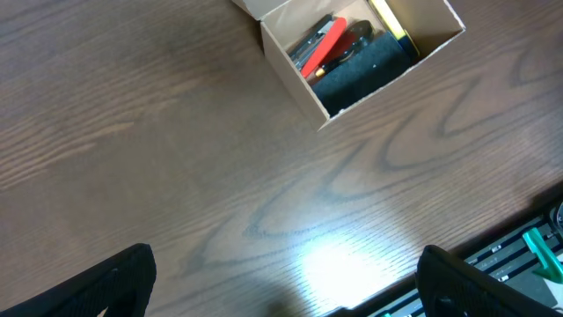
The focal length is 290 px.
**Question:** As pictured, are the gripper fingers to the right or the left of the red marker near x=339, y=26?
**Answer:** Left.

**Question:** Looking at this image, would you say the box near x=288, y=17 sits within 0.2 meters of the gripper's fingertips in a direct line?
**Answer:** No.

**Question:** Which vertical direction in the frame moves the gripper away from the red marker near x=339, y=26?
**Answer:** Down.

